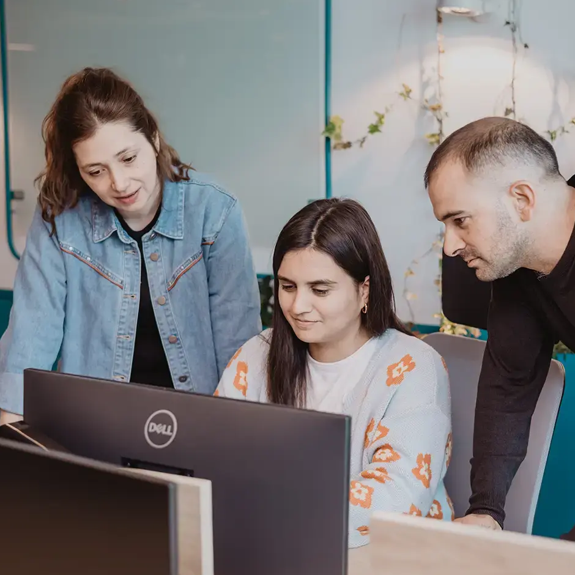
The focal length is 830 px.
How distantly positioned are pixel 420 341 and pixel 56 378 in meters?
0.83

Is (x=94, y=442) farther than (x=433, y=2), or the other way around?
(x=433, y=2)

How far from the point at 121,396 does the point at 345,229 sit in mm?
819

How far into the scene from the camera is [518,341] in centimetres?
157

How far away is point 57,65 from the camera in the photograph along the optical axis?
172 inches

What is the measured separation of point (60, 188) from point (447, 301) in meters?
0.91

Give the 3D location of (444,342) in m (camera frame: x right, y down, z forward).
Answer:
(0.35, 0.12, 1.84)

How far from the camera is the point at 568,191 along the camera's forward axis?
143 cm

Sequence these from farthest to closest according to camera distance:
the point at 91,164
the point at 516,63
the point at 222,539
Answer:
the point at 516,63, the point at 91,164, the point at 222,539

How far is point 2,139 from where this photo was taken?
4563 millimetres

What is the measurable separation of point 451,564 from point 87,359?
1355 mm

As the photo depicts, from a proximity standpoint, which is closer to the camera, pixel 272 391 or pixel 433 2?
pixel 272 391

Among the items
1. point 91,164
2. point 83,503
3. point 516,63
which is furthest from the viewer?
point 516,63

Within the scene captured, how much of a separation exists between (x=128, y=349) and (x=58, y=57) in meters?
2.88

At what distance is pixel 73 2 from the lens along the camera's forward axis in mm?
4267

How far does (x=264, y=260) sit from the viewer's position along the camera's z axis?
386cm

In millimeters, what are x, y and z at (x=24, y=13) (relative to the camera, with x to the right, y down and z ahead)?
(-1392, -1447, 4402)

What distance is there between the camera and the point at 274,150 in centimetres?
381

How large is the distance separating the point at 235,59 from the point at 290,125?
0.43 m

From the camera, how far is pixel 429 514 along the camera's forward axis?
155 centimetres

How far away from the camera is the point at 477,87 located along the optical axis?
3.31 meters

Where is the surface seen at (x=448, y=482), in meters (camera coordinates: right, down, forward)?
(0.34, 0.41, 1.76)

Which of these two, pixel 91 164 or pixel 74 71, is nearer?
pixel 91 164
